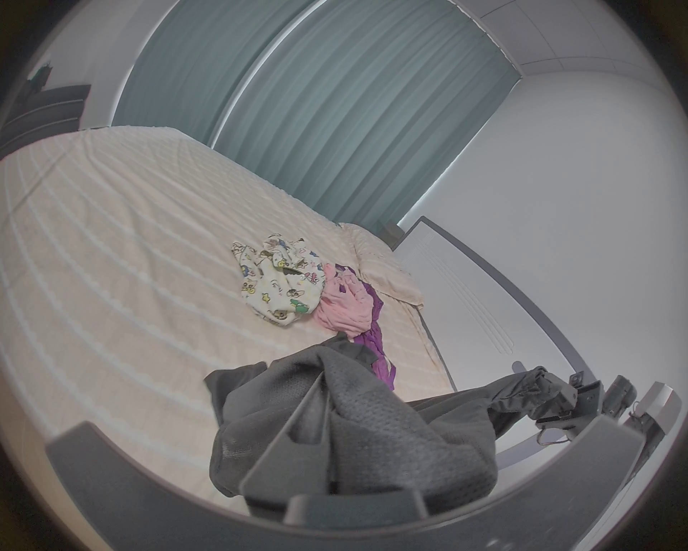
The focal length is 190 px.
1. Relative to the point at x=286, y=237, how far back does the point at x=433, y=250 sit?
38.0 cm
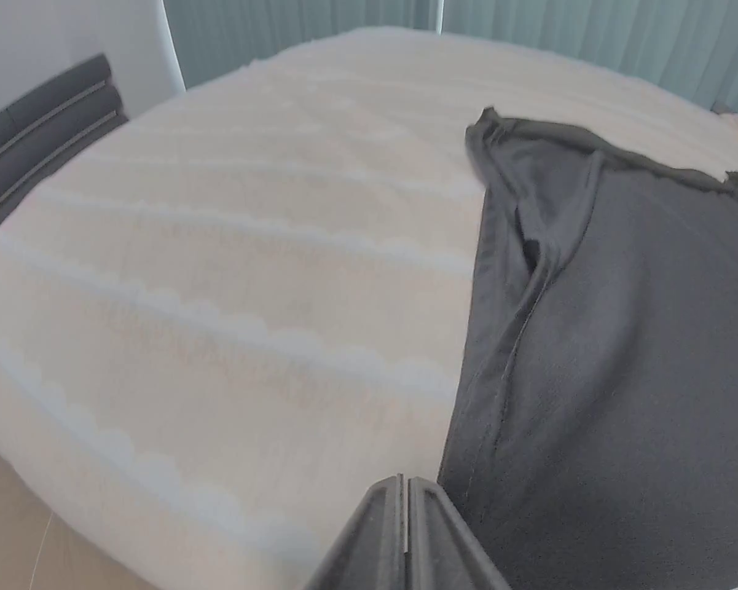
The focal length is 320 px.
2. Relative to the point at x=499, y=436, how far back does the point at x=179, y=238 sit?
10.0 cm
